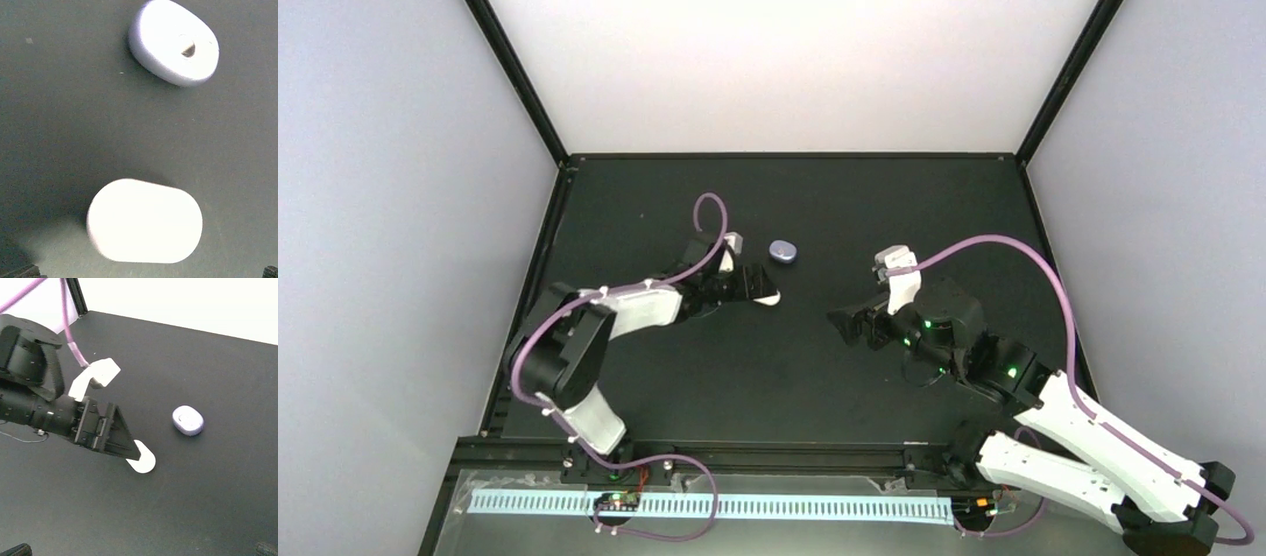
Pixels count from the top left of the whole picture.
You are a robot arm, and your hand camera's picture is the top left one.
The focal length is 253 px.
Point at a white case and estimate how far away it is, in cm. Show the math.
Location: (144, 220)
Edge pixels: (142, 262), (146, 181)
Size in pixels = sqrt((146 - 142)^2 + (262 - 181)^2) = 81 px
Real size: about 4.1 cm
Depth = focal length * real size / size in pixels = 253 * 4.1 / 81 = 12.8 cm
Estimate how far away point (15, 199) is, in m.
0.117
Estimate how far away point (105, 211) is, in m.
0.122
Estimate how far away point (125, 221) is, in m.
0.125
